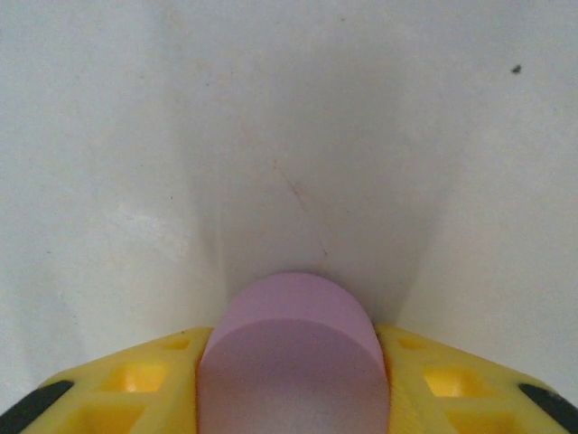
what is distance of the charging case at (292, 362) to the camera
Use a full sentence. From the lens, the charging case at (292, 362) is about 0.068m away.
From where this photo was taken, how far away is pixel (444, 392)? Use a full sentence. Relative to the camera, pixel (444, 392) sits at a depth of 0.072m.
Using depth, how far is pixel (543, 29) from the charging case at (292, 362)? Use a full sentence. Measured point to point, pixel (543, 29) and the charging case at (292, 362) are 0.080m apart.
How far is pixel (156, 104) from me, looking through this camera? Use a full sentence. The camera's distance to pixel (156, 104) comes out to 0.080m.
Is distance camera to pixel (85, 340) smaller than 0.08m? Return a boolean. False
